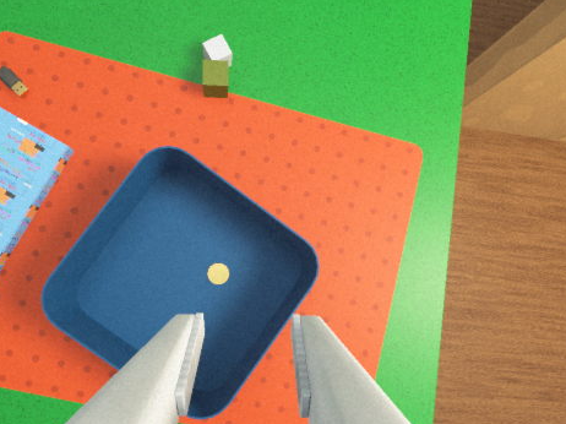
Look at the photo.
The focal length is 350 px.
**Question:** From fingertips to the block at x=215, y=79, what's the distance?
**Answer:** About 0.335 metres from the block at x=215, y=79.

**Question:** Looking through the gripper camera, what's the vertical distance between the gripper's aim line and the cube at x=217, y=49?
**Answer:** Jog 0.090 metres up.

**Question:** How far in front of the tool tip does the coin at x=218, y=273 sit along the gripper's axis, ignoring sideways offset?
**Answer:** The coin at x=218, y=273 is 0.243 metres ahead.

